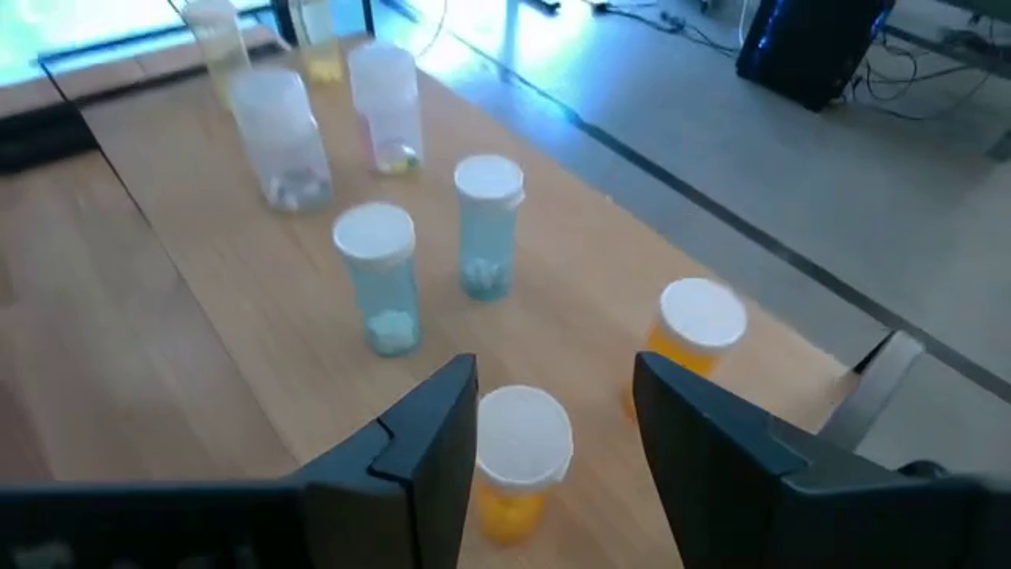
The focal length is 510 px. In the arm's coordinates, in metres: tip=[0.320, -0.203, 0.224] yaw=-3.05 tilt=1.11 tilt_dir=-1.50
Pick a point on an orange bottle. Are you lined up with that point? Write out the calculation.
Orange bottle: pixel (518, 459)
Where the gripper would land if lowered vertically: (552, 427)
Error right in the picture: about -0.009 m
Error up in the picture: about -0.008 m
Picture right, in the arm's axes = (cos(yaw), sin(yaw)) = (cos(-3.05), sin(-3.05)) = (-0.996, -0.091)
Picture up, in the arm's axes = (-sin(yaw), cos(yaw)) = (0.091, -0.996)
Move = error right * picture right + error up * picture up = -0.009 * (-0.996, -0.091) + (-0.008) * (0.091, -0.996) = (0.008, 0.009) m
Target = tip + move = (0.320, -0.203) + (0.008, 0.009) = (0.328, -0.194) m
Length of the move = sqrt(0.008^2 + 0.009^2) = 0.012 m
Lined up (within 0.02 m)? 0.012 < 0.02, so yes
